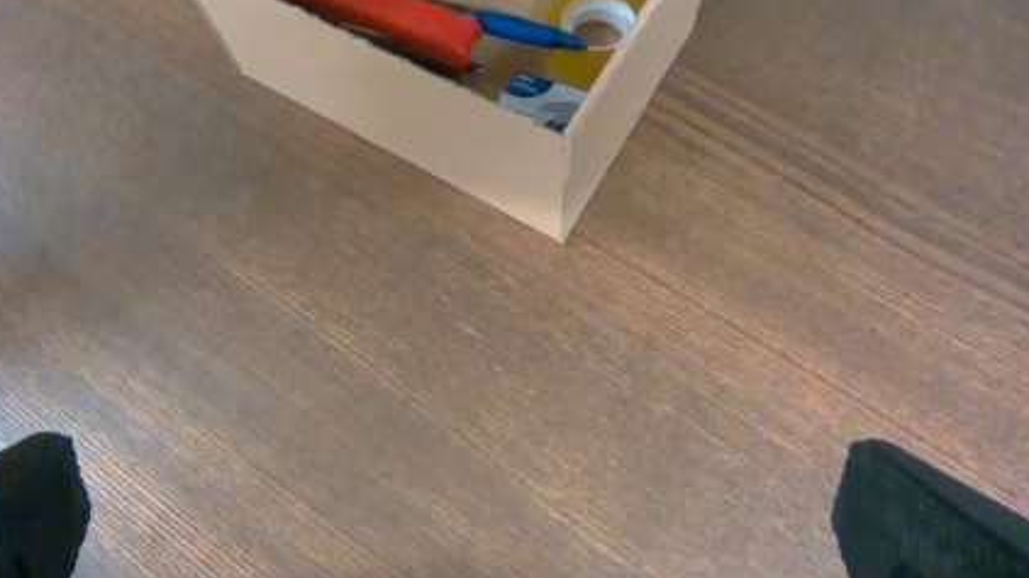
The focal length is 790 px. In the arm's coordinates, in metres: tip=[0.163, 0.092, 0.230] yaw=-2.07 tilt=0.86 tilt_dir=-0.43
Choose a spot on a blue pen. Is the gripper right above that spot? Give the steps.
Blue pen: at (510, 28)
Spot straight below the gripper: (514, 525)
Error right in the picture ≈ 0.003 m
Error up in the picture ≈ 0.219 m
Picture right, in the arm's axes = (cos(yaw), sin(yaw)) = (cos(-2.07), sin(-2.07)) = (-0.479, -0.878)
Picture up, in the arm's axes = (-sin(yaw), cos(yaw)) = (0.878, -0.479)
Move = error right × picture right + error up × picture up = 0.003 × (-0.479, -0.878) + 0.219 × (0.878, -0.479) = (0.191, -0.108) m
New position = tip + move = (0.163, 0.092) + (0.191, -0.108) = (0.354, -0.016) m
Distance to move = √(0.191² + (-0.108)²) = 0.219 m
Lined up (within 0.02 m)? 0.219 ≥ 0.02, so no
